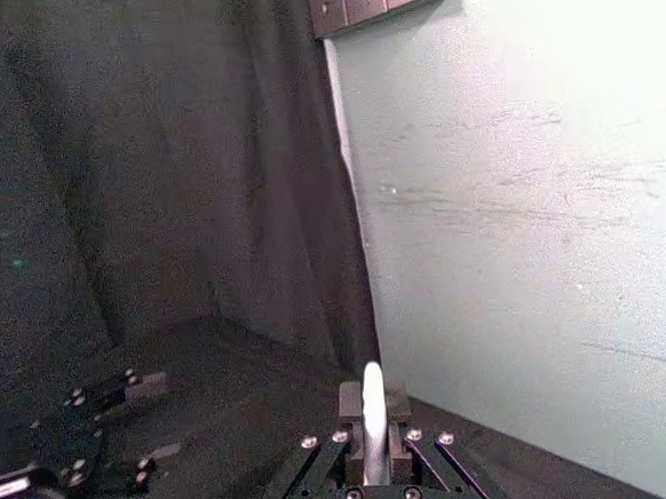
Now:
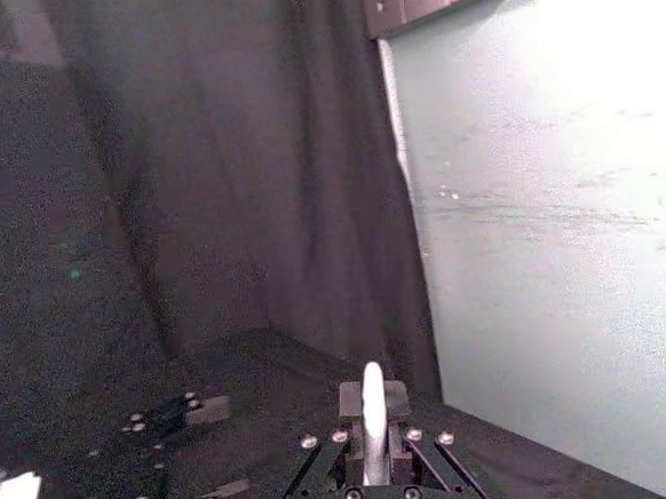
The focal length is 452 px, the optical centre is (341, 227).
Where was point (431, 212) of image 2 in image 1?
[372, 205]
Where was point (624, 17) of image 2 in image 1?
[536, 33]
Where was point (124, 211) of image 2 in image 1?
[68, 200]
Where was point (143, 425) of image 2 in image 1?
[83, 399]
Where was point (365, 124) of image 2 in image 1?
[310, 119]
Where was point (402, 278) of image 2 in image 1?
[344, 267]
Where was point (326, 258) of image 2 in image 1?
[272, 247]
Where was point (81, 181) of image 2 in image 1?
[24, 170]
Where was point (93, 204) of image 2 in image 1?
[36, 193]
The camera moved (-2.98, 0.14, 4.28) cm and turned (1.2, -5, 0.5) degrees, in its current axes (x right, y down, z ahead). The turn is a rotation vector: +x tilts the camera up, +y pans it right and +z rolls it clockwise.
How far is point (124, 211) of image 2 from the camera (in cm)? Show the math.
In image 1: (68, 200)
Lens distortion: small
With the camera's turn undone = (68, 200) rotated by (-1.2, 5, -0.5) degrees = (119, 213)
Parallax in x = 119 - 124 = -5 px, too small to triangulate
Depth ~ 70.1 cm
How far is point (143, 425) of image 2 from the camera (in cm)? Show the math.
In image 1: (83, 399)
Lens distortion: small
With the camera's turn undone = (83, 399) rotated by (-1.2, 5, -0.5) degrees = (133, 404)
Parallax in y = 404 - 425 = -21 px
Pixels from centre = 404 - 227 = 177 px
Depth = (focal length * move down - pixels from centre * move ahead) / parallax = (452 * 0.14 - 177 * 4.28) / (-21) = (63.28 - 757.56) / (-21) = -694.28 / (-21) = 33.1 cm
